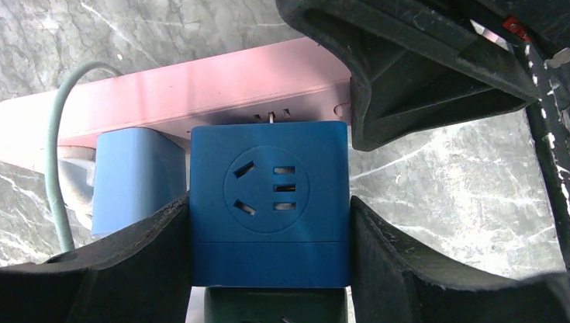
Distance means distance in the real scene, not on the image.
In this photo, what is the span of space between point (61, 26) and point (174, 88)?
0.168m

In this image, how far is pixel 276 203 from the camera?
11.9cm

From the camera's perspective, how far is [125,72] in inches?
9.49

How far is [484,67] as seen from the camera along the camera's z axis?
0.310 feet

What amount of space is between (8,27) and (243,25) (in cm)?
17.8

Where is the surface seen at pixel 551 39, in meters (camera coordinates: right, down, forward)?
(0.073, -0.033, 0.089)

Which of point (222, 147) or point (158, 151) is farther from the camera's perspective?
point (158, 151)

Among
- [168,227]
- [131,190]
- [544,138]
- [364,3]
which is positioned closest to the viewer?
[364,3]

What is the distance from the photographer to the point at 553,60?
3.91 inches

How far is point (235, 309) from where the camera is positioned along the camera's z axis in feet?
0.388

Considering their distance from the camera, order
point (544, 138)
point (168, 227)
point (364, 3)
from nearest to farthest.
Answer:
point (364, 3) → point (168, 227) → point (544, 138)

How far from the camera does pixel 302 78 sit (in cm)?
13.2

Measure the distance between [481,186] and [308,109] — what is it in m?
0.150

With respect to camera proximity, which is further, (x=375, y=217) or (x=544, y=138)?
(x=544, y=138)

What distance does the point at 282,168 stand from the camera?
0.120 meters

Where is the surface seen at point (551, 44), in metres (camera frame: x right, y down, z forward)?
(0.077, -0.034, 0.095)

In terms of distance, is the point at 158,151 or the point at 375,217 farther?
the point at 158,151

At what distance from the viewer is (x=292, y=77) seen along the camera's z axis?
0.133 meters

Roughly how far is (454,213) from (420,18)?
186 millimetres

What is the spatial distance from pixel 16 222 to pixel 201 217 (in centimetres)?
23.3

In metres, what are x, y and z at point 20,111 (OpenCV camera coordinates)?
(-0.123, -0.023, 0.155)

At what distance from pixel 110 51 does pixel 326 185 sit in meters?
0.206

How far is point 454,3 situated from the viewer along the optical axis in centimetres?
8.3
